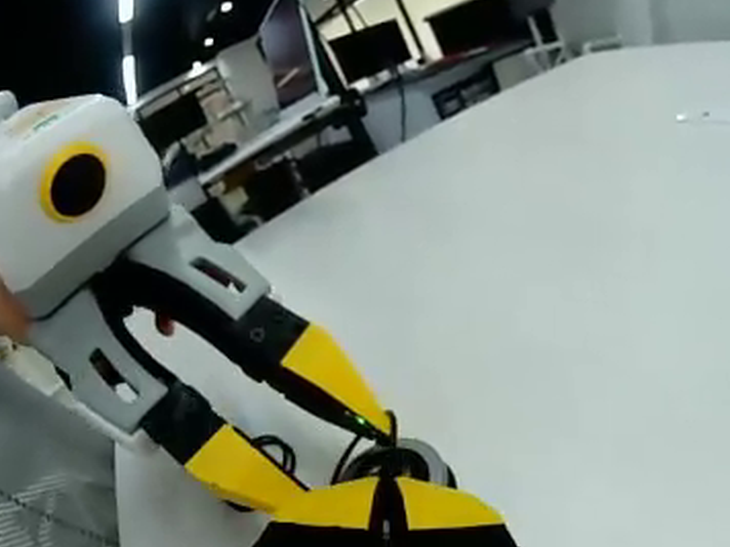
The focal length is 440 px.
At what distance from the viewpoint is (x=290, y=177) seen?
302.6cm

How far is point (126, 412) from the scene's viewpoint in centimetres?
12.0

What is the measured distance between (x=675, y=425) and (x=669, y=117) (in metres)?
0.36

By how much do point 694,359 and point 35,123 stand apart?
256 mm

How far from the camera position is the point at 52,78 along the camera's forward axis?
9.502 feet

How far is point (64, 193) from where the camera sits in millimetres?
111

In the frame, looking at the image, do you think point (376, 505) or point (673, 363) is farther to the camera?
point (673, 363)

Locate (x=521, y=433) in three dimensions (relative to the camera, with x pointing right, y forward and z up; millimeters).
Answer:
(61, 154, -63)

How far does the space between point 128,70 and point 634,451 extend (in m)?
4.89

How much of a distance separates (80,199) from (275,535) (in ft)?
0.38

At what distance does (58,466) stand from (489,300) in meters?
0.33

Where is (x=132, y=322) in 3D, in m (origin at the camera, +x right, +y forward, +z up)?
(-0.300, 0.498, -0.064)

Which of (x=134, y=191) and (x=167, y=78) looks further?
(x=167, y=78)

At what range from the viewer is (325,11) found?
402.9 cm

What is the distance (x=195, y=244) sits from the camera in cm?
16.6

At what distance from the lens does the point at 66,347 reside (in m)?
0.13

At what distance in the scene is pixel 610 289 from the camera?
0.642 ft

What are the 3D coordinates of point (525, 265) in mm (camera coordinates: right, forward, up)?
(96, 248, 5)

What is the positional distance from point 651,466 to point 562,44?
232.2 cm

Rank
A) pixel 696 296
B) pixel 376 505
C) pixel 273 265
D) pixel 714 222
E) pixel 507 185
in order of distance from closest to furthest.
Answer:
pixel 376 505, pixel 696 296, pixel 714 222, pixel 507 185, pixel 273 265

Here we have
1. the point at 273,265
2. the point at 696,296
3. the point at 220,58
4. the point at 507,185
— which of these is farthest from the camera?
the point at 220,58

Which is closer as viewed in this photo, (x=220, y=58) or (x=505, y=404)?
(x=505, y=404)

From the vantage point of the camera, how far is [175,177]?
10.913ft
